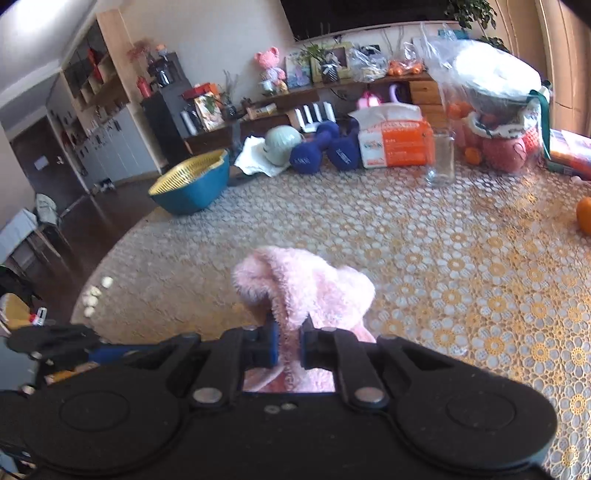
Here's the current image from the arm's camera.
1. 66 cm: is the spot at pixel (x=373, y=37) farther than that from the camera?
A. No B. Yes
B
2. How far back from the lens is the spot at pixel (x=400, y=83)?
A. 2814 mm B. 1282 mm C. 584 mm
B
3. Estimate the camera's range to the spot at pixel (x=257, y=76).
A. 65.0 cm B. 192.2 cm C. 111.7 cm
B
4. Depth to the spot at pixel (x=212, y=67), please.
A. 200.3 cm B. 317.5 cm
A
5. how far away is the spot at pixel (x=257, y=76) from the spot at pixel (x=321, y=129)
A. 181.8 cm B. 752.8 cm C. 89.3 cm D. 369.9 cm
A
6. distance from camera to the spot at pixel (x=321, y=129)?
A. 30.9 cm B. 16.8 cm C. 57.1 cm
C
